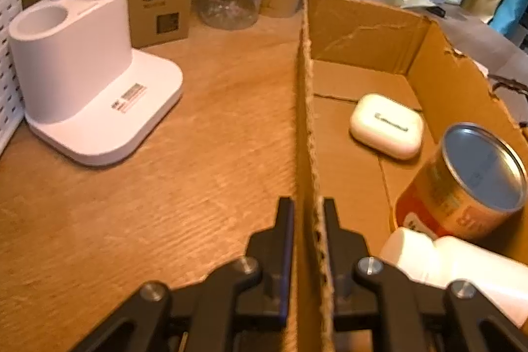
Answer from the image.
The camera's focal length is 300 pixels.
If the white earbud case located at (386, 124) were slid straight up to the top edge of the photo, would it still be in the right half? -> Yes
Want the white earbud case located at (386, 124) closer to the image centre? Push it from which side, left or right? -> Right
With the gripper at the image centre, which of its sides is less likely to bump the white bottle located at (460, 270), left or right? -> Left
